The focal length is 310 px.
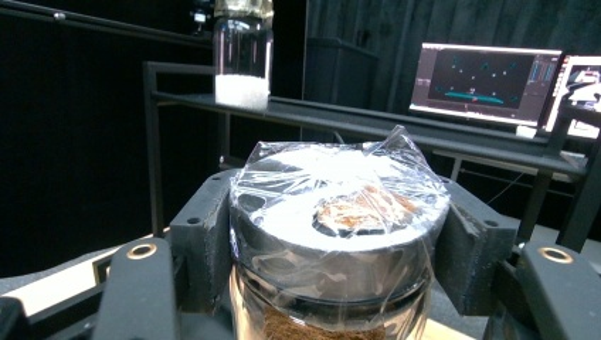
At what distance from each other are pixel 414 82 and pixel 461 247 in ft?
6.329

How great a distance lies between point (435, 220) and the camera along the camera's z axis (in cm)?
7.5

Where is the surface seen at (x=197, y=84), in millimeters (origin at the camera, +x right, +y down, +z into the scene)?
(-483, -406, 1456)

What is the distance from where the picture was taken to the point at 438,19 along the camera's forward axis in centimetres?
187.9

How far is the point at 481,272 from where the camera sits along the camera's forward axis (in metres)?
0.072

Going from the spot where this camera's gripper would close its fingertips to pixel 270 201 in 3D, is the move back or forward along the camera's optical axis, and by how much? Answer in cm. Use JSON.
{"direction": "back", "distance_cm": 3.4}

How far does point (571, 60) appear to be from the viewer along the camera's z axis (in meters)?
1.439

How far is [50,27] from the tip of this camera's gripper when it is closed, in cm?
119.6

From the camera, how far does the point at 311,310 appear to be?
72mm

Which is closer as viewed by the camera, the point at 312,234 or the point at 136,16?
the point at 312,234

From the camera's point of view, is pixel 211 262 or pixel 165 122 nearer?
pixel 211 262

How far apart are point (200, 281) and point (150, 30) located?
126.8 centimetres

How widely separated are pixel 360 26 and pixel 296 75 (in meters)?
1.086

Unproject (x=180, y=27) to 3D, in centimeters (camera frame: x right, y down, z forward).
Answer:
(-52.3, -62.5, 134.5)

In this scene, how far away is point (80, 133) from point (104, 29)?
36.9cm

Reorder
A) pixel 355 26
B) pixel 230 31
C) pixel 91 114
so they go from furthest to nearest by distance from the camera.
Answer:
pixel 355 26 → pixel 91 114 → pixel 230 31

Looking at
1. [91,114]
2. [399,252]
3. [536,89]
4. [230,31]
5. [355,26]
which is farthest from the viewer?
[355,26]

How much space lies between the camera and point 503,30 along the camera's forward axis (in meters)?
1.705

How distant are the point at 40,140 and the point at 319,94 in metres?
1.212

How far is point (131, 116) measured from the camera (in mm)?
1213

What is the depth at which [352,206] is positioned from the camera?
0.252 feet

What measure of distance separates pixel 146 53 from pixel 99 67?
18.9 cm

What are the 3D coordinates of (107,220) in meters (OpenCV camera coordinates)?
(-0.777, 0.203, 1.233)

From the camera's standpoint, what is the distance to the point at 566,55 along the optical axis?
57.15 inches

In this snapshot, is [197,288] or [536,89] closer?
[197,288]

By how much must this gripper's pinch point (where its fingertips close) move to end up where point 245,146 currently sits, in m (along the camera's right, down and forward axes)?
(-0.282, -0.125, 1.449)

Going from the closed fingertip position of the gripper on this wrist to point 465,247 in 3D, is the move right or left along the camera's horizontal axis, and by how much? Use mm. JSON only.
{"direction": "right", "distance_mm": 31}
